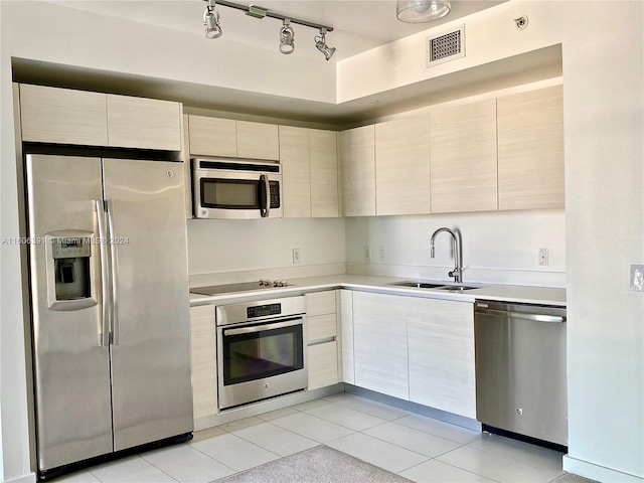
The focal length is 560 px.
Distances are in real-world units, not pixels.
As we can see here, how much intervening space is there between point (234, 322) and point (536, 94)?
2.41 m

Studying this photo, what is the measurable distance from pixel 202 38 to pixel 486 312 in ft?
8.04

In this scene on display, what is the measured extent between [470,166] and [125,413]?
2.67 m

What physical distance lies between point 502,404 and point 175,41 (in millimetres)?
2952

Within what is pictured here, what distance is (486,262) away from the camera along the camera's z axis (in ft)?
13.4

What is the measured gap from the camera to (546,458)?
3143mm

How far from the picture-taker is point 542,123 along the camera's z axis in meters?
3.37

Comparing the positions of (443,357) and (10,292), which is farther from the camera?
(443,357)

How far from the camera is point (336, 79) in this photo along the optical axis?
14.1 feet

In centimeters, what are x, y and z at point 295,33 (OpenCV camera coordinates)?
(-17, -133, 359)

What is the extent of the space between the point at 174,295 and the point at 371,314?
57.3 inches

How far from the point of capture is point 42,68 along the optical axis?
313 cm

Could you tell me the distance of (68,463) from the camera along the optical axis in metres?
3.09

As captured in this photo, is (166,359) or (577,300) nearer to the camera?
(577,300)

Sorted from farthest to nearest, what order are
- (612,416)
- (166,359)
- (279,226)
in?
(279,226)
(166,359)
(612,416)

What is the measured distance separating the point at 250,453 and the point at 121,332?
1.04 meters

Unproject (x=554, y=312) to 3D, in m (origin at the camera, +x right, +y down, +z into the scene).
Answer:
(1.26, 0.38, 3.05)

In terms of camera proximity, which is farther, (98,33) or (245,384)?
(245,384)

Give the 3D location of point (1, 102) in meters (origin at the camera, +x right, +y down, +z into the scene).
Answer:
(-1.63, -0.71, 2.85)

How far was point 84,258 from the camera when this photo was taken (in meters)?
3.14

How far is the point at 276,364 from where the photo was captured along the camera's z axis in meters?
4.03

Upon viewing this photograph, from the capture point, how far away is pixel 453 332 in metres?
3.56

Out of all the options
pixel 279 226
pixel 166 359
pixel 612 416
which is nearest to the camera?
pixel 612 416
